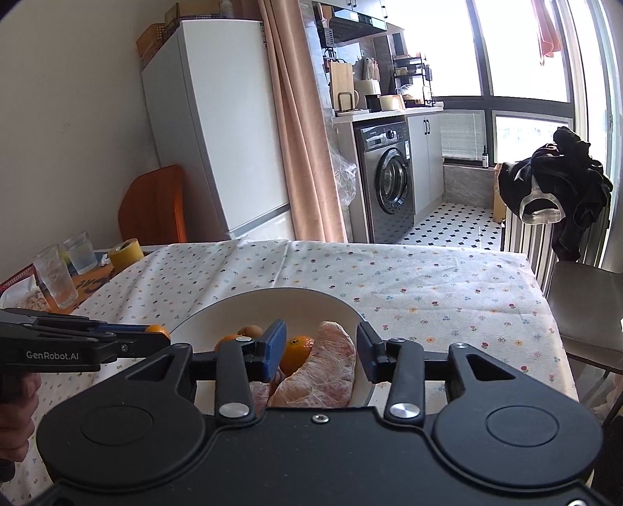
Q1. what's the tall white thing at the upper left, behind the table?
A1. a refrigerator

Q2. is the spot at pixel x=278, y=157 nearer to camera compared to the spot at pixel x=354, y=115
A2. Yes.

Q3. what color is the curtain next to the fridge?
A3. The curtain is pinkish beige.

Q4. What is the direct line distance between the spot at pixel x=354, y=115 and the spot seen at x=327, y=370?
A4. 151.2 cm.

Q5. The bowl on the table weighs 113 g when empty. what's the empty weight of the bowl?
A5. 113 g

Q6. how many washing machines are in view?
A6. There is one washing machine.

Q7. Range to the spot seen at x=327, y=370?
A7. 20.4 cm.

Q8. How far back from the lens is the spot at pixel x=225, y=382?
A8. 6.7 cm.

